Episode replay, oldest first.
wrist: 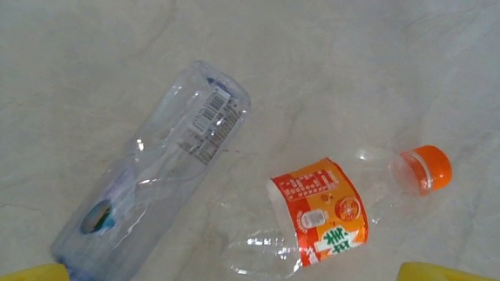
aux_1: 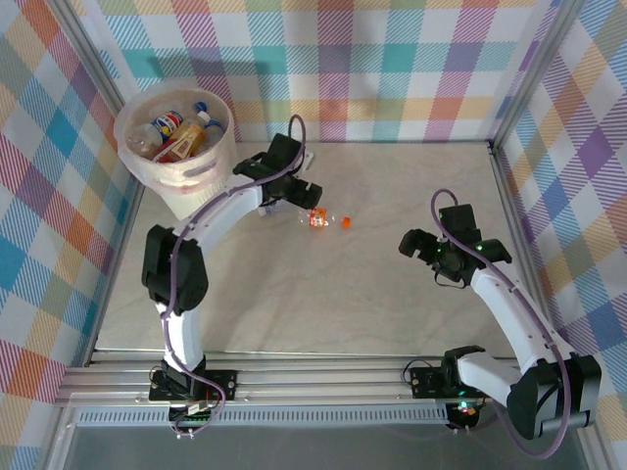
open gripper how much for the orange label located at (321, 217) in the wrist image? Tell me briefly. Something like 4.0 centimeters.
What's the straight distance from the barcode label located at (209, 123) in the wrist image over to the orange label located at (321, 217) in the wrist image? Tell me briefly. I get 8.5 centimeters.
